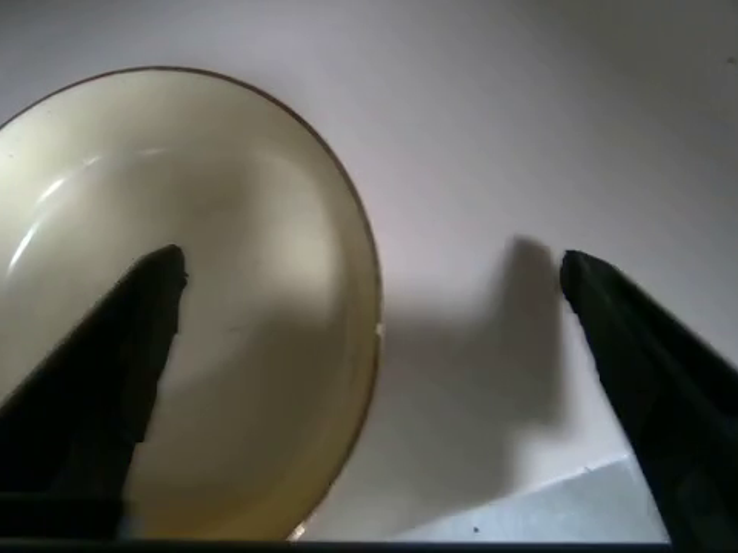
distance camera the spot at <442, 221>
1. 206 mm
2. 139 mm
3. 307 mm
2
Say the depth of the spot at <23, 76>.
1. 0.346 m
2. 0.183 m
2
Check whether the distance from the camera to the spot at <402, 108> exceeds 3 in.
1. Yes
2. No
1
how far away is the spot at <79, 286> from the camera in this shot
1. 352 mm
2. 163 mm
2
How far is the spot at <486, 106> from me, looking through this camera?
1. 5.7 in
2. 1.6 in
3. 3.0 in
1
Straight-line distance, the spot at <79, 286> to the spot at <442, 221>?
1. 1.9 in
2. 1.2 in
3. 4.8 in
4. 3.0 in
3
